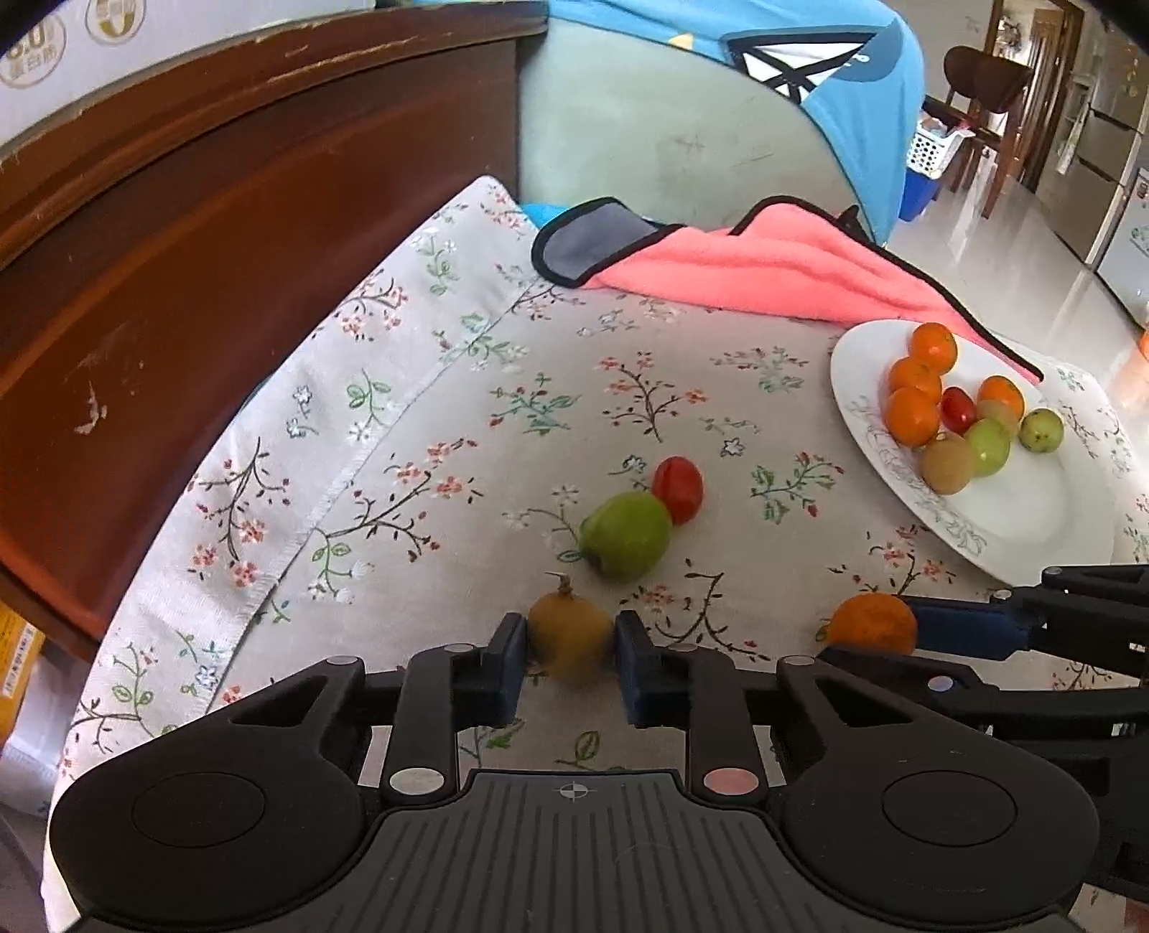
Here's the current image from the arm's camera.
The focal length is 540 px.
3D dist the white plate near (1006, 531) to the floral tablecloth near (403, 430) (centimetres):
29.8
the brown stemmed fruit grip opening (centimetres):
2.7
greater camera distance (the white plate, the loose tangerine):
white plate
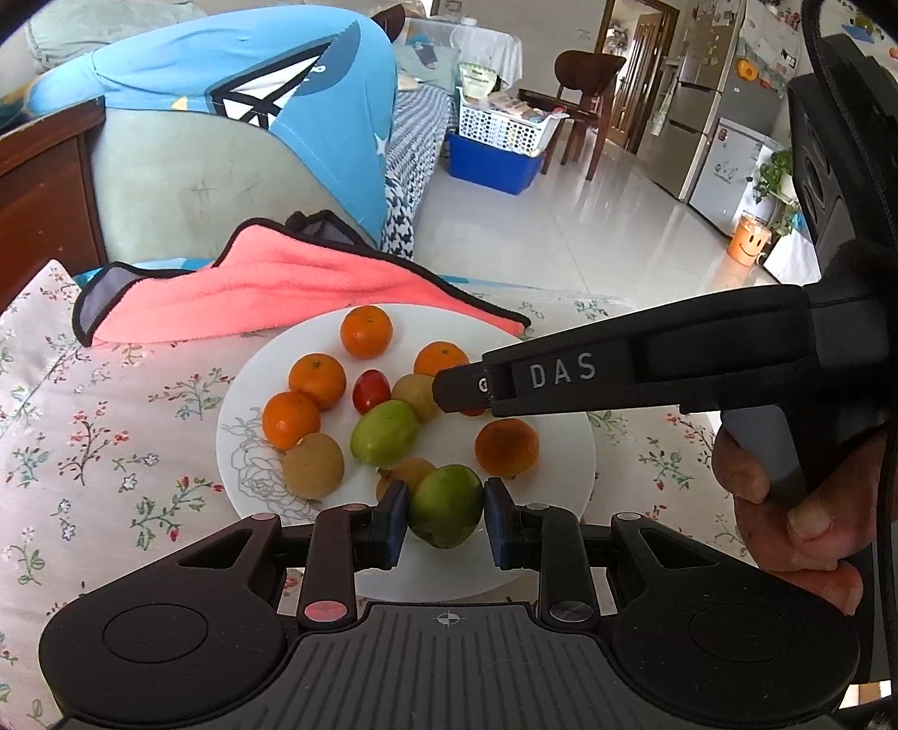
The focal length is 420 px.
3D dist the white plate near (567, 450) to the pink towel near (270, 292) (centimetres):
22.9
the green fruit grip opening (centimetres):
2.4
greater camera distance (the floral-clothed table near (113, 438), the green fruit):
floral-clothed table
